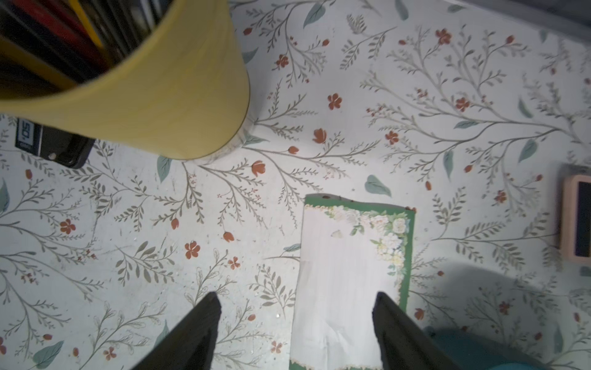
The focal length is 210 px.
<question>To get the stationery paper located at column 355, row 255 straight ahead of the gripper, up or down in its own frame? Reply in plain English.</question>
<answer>The gripper should go down.</answer>
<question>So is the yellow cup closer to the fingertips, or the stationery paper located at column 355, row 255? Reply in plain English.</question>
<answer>the yellow cup</answer>
